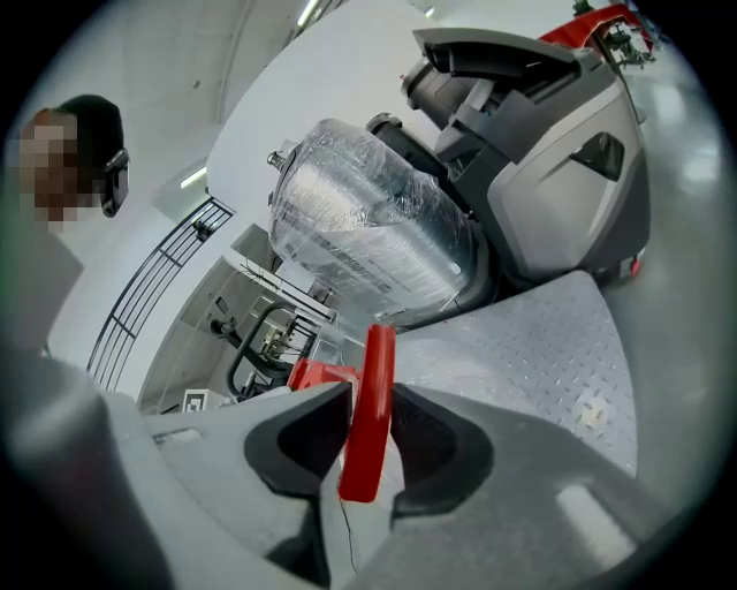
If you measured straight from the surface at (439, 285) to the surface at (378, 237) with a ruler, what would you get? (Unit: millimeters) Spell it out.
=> Three hundred seven millimetres
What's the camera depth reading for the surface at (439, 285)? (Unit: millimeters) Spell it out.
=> Six hundred seventy-one millimetres
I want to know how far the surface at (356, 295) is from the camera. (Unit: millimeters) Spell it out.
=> Eight hundred ten millimetres
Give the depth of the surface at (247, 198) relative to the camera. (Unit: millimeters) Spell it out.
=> Two thousand four hundred sixty-three millimetres
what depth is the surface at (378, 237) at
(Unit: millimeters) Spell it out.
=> Five hundred sixty-five millimetres
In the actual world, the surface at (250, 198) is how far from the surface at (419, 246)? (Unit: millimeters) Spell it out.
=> Three thousand three hundred fifty millimetres
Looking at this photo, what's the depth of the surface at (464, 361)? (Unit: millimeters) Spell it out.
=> Five hundred eighty-seven millimetres
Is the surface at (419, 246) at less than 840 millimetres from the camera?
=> Yes
